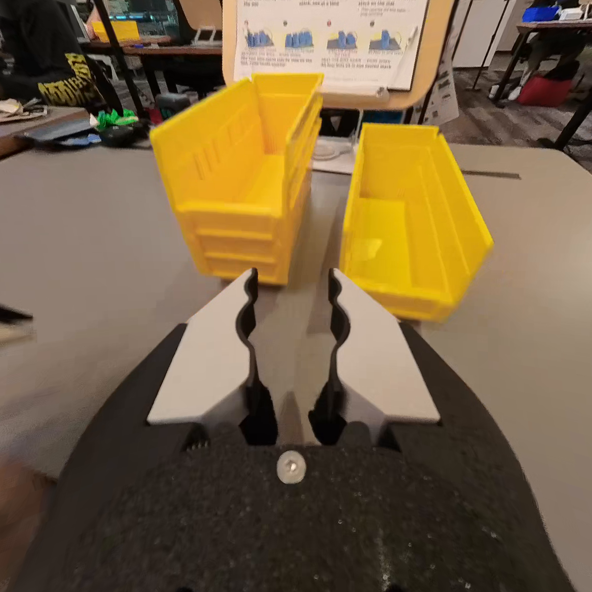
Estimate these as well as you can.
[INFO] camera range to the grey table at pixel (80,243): 35.0 cm
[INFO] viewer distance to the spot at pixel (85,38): 175.4 cm
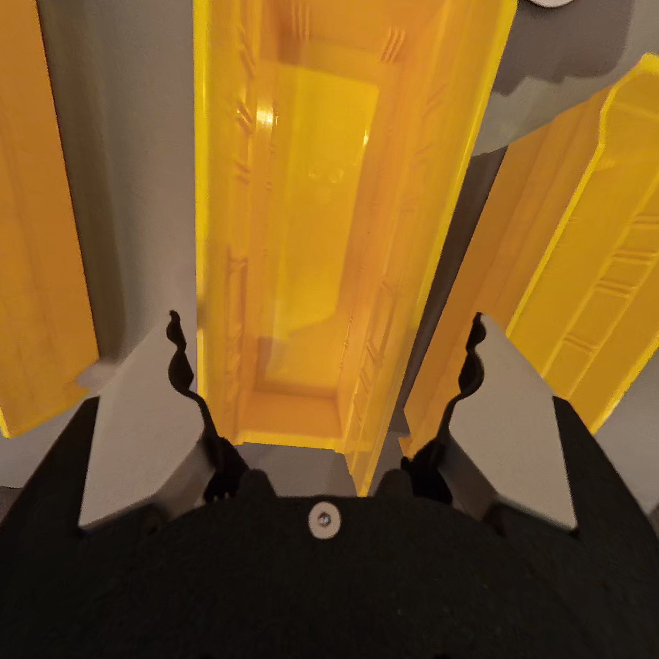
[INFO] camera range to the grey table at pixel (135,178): 21.6 cm
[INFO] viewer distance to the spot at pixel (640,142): 17.5 cm
